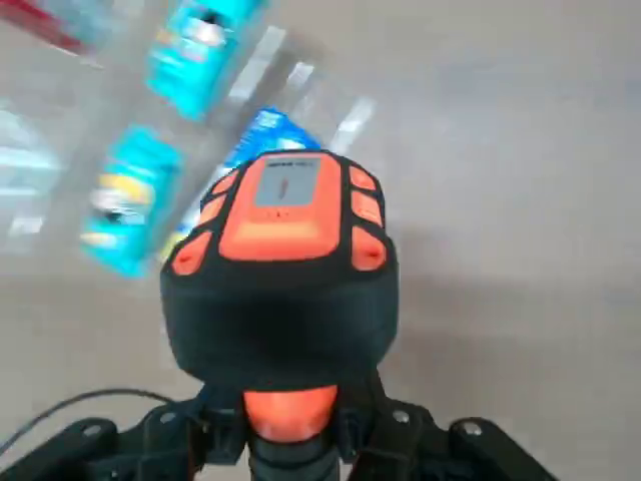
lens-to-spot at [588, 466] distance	38 cm
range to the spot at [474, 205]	38 cm
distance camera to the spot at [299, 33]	40 cm
